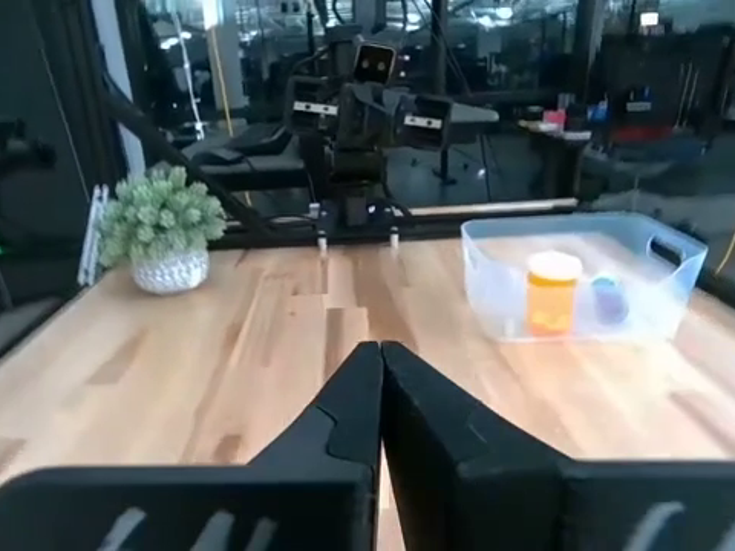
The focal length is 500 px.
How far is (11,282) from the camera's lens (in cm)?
70.7

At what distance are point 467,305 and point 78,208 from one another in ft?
1.978

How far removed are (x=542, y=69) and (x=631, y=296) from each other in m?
3.277

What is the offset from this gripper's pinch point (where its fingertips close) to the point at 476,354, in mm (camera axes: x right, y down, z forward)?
(92, 52, 336)

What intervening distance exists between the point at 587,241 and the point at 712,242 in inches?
121.76

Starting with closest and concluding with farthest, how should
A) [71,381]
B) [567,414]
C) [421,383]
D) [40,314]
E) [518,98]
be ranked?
[421,383]
[567,414]
[71,381]
[40,314]
[518,98]

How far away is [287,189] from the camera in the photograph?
106.6cm

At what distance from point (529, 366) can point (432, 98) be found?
0.329 m

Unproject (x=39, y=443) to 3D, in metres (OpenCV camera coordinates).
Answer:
(-0.240, 0.122, 0.345)

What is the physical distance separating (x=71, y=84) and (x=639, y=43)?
86.41 inches

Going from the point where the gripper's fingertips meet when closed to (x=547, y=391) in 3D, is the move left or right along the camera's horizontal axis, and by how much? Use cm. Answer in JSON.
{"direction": "right", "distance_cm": 13.5}

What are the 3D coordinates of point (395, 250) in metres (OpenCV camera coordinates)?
(0.040, -0.036, 0.706)

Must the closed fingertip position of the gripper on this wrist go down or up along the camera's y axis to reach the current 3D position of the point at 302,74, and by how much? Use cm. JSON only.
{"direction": "up", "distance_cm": 24.3}

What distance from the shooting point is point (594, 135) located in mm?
2303

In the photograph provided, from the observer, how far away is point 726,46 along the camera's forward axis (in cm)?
209.3

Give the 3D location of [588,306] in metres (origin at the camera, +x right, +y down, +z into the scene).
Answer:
(0.196, 0.028, 0.449)

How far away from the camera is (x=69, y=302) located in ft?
1.877

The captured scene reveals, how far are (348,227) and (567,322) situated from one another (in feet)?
1.208

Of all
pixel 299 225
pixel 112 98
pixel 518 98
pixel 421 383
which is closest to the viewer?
pixel 421 383

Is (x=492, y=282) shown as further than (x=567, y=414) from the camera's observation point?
Yes

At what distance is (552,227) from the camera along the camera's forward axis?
0.599 metres

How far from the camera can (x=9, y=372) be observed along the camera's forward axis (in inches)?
17.02

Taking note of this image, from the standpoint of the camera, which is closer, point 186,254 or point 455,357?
point 455,357

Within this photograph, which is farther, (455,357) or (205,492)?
(455,357)

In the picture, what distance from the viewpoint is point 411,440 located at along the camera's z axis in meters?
0.076

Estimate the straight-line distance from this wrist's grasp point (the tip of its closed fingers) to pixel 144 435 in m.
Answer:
0.312

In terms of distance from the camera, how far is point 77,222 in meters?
0.747
